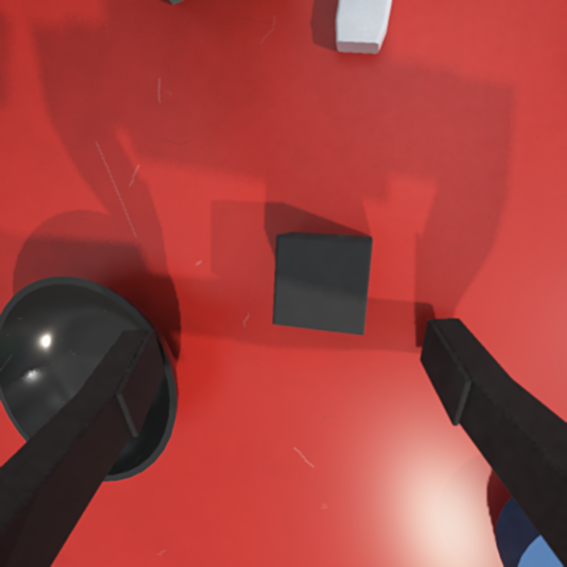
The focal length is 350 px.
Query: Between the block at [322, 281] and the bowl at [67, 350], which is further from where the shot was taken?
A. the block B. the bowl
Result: B.
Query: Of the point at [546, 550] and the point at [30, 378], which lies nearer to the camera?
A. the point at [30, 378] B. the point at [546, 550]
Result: B.
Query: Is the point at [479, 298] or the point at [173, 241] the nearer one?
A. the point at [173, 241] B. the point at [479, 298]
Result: B.
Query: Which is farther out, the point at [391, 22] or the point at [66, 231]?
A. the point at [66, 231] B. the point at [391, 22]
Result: A.
